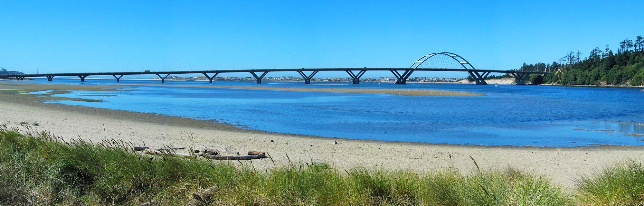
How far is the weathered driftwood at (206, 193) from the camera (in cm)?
519.1
